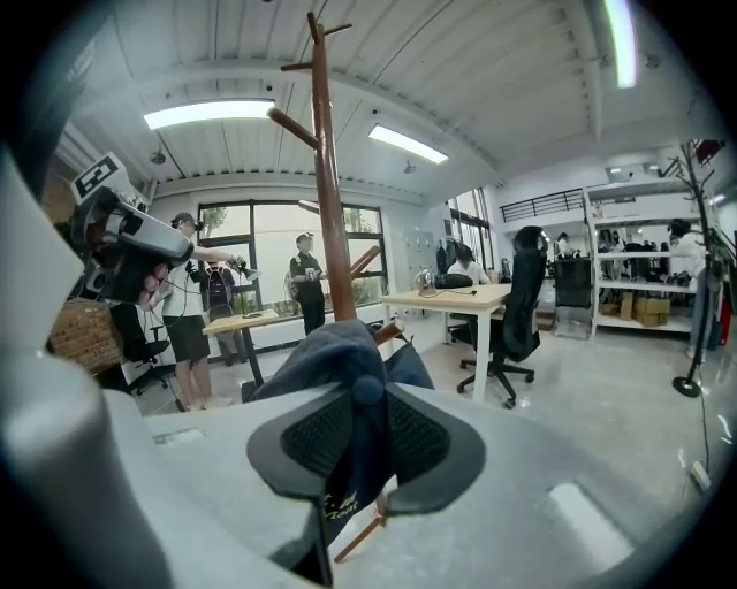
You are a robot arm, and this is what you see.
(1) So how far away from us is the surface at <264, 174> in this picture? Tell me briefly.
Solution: I'd say 2.14 m.
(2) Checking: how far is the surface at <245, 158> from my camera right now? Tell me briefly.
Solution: Maybe 1.70 m.
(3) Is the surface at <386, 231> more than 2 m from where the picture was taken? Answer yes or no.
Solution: yes
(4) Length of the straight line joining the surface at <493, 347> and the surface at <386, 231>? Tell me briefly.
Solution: Estimated: 3.16 m.
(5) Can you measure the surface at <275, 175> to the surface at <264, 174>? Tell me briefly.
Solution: Around 0.18 m.
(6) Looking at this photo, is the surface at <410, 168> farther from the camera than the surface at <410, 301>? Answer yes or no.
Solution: yes
